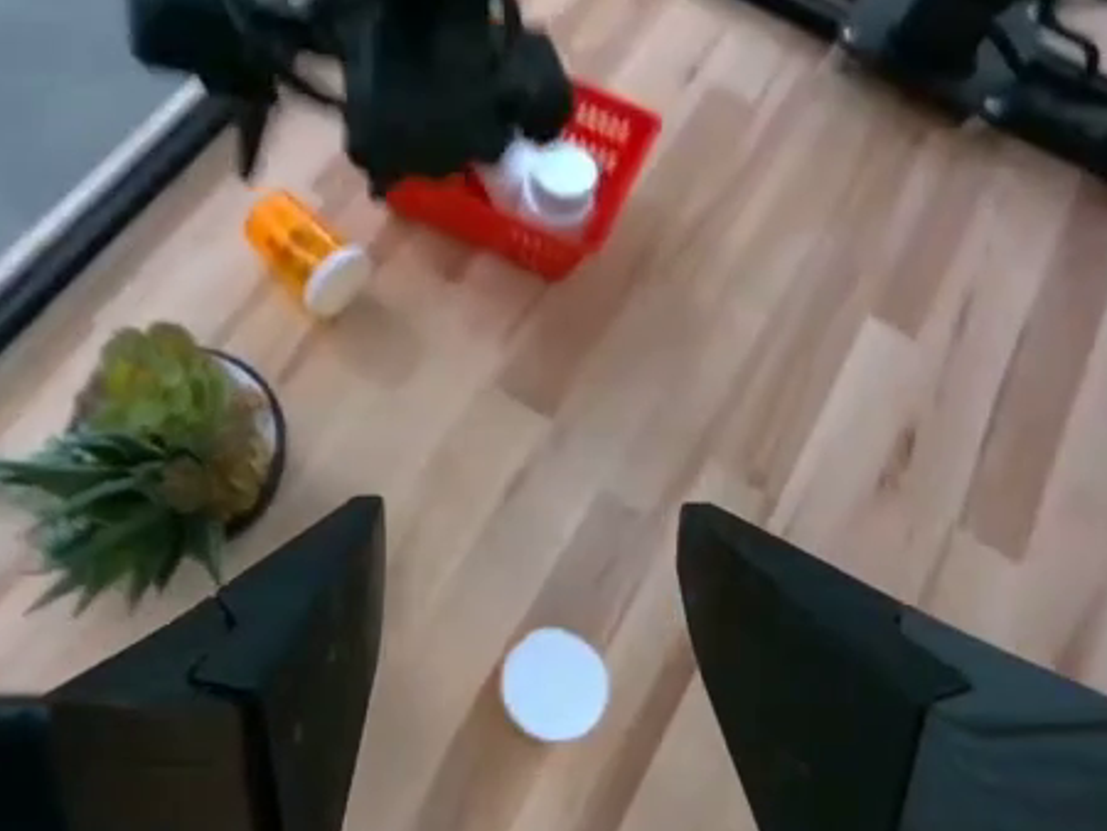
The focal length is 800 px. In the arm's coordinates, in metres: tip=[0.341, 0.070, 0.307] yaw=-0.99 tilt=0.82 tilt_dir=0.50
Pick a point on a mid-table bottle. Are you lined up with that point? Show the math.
Mid-table bottle: at (554, 684)
Going straight down, the gripper lands at: (439, 733)
Gap right in the image ≈ 0.045 m
Gap up in the image ≈ 0.014 m
Image right, in the arm's axes = (cos(yaw), sin(yaw)) = (cos(-0.99), sin(-0.99)) = (0.549, -0.836)
Image up, in the arm's axes = (-sin(yaw), cos(yaw)) = (0.836, 0.549)
Move = gap right × image right + gap up × image up = 0.045 × (0.549, -0.836) + 0.014 × (0.836, 0.549) = (0.036, -0.030) m
New position = tip + move = (0.341, 0.070) + (0.036, -0.030) = (0.377, 0.040) m
Distance to move = √(0.036² + (-0.030)²) = 0.047 m
Lined up (within 0.02 m)? 0.047 ≥ 0.02, so no
